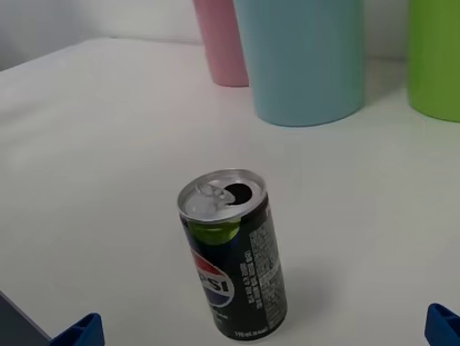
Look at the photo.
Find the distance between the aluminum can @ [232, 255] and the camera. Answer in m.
Approximately 0.243 m

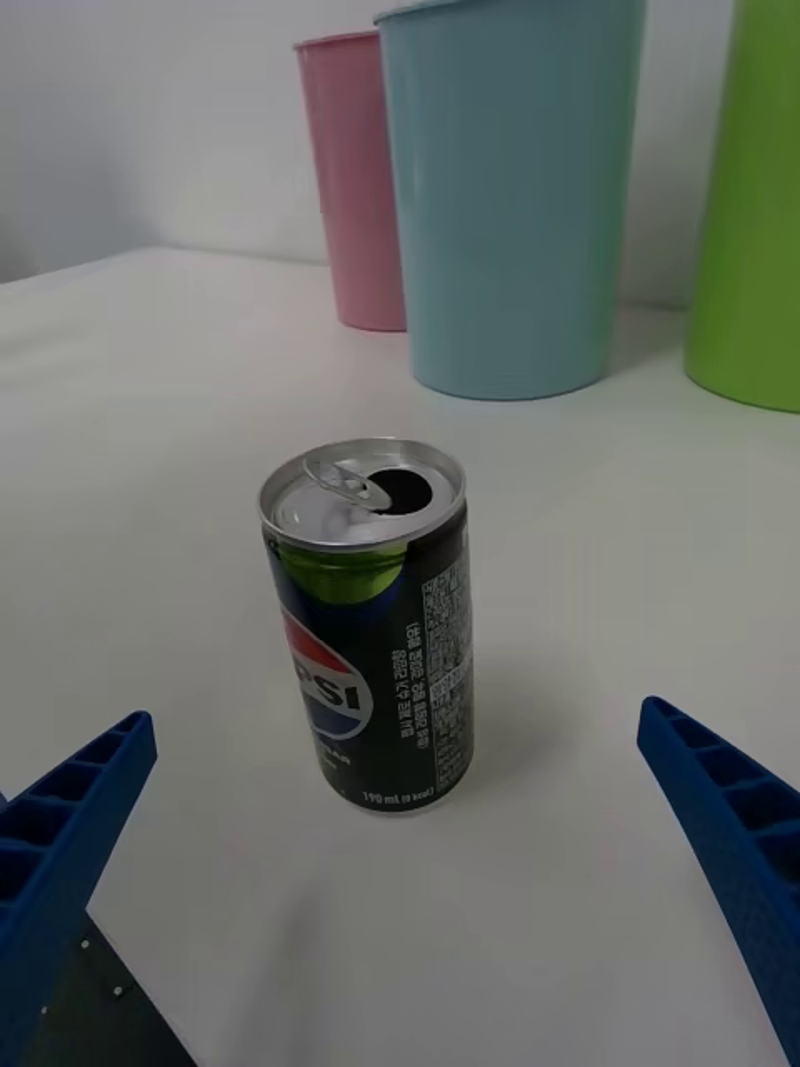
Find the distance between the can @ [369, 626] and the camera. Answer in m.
Approximately 0.155 m

